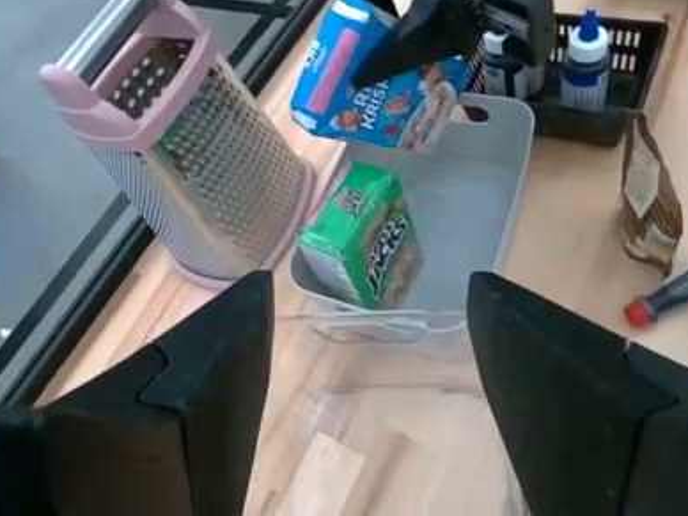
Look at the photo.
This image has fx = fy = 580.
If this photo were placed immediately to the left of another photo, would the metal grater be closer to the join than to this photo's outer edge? No
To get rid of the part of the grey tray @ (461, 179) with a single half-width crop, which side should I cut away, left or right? Right
